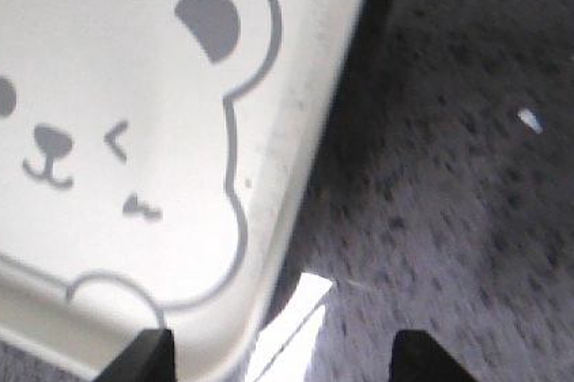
The up/down move of the end effector in its own frame that lines it up with the tray at pixel (87, 127) is three centimetres up.
I need to move sideways to line up with the tray at pixel (87, 127), and the move is five centimetres to the left.
Looking down the gripper's axis, the fingertips are behind the tray at pixel (87, 127) by seven centimetres.
